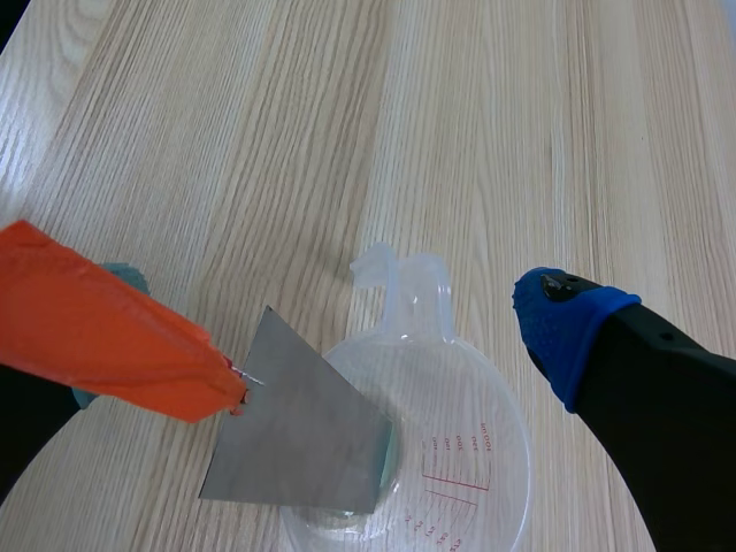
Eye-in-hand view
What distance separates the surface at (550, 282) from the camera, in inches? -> I'd say 3.6 inches.
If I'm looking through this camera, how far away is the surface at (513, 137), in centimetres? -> That's 33.6 centimetres.
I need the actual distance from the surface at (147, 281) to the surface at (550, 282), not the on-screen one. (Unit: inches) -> Straight line: 7.8 inches.
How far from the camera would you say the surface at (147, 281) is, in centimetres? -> The surface at (147, 281) sits about 22.2 centimetres away.
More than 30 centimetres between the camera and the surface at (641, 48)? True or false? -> true
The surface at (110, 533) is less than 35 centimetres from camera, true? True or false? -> true
